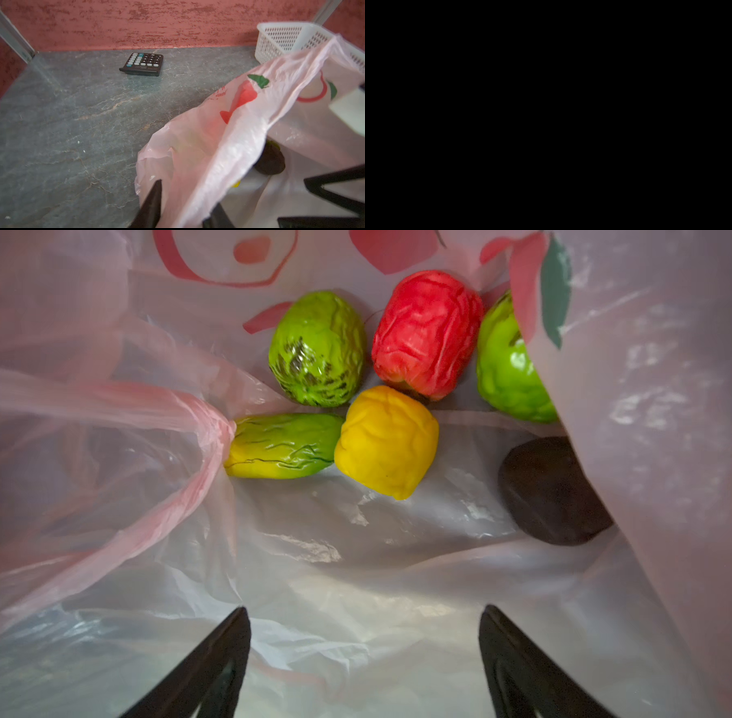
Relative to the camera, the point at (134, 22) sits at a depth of 477 mm.
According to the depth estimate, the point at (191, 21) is 500 mm from the camera.
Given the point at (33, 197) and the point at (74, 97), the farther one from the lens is the point at (74, 97).
